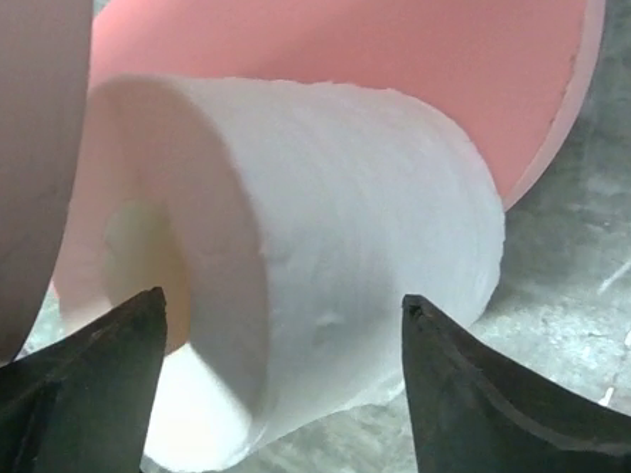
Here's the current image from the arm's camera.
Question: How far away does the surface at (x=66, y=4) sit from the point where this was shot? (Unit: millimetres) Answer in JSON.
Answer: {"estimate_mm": 80}

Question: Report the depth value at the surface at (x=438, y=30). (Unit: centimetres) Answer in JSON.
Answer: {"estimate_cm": 21.0}

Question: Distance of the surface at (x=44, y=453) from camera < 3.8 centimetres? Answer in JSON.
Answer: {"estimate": false}

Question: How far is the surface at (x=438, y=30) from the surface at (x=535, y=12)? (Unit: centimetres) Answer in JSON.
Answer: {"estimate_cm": 3.3}

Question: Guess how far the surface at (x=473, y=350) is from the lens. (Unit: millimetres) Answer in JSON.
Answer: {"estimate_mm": 106}

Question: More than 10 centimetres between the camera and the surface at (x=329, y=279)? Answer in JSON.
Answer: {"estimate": true}

